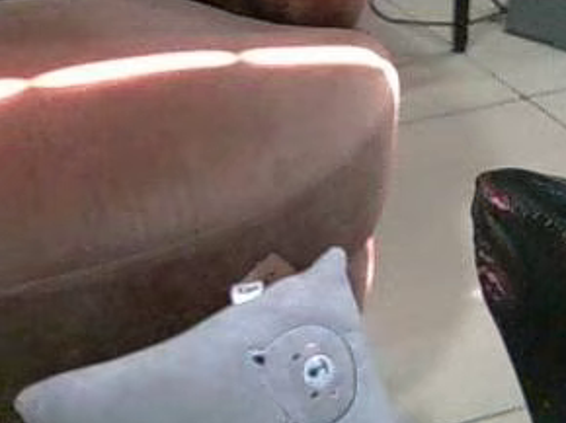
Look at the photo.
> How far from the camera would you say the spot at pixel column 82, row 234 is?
56.4 centimetres.
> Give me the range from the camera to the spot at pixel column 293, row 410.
57.9 centimetres.
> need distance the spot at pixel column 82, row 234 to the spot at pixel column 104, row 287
4.2 centimetres.
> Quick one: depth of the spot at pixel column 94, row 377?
58.0 centimetres.
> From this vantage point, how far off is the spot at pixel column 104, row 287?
57.7 centimetres.
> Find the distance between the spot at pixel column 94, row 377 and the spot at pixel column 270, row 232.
17.2 centimetres.
